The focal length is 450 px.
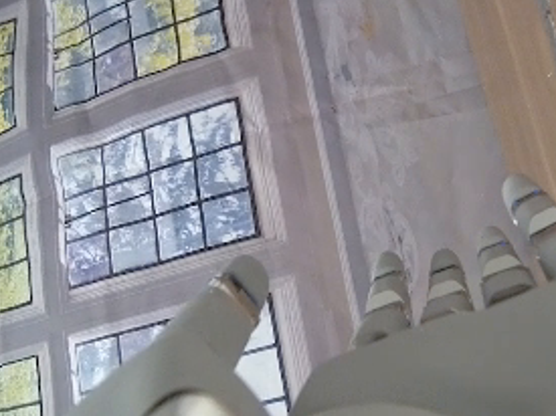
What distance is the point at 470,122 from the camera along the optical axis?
486 millimetres

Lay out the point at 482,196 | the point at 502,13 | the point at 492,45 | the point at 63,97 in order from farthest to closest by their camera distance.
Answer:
1. the point at 63,97
2. the point at 482,196
3. the point at 492,45
4. the point at 502,13

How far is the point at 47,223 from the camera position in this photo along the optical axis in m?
0.673

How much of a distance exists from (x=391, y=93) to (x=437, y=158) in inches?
3.61

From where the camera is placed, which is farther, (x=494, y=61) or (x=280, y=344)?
(x=280, y=344)

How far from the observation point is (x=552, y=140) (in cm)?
28.2

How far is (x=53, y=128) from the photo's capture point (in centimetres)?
69.1

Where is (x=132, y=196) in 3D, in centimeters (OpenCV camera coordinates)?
(-17.2, -1.3, 62.0)

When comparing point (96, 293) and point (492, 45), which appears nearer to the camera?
point (492, 45)

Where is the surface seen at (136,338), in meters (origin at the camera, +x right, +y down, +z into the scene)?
(-0.159, 0.142, 0.587)

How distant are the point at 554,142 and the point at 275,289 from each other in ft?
1.108

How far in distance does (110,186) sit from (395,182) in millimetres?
365

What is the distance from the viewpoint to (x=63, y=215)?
66.3 centimetres

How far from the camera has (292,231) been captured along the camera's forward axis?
1.744ft

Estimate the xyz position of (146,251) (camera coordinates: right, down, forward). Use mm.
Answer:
(-151, 49, 599)

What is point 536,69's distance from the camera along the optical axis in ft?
0.926

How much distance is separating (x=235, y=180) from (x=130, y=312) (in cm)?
19.3

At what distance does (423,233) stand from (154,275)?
12.81 inches

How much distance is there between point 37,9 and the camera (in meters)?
0.741

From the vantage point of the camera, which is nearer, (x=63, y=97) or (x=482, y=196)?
(x=482, y=196)

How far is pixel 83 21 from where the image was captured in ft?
2.282

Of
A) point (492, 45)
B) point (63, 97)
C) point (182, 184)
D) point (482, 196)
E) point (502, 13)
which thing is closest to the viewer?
point (502, 13)

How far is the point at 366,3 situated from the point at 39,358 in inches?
22.98
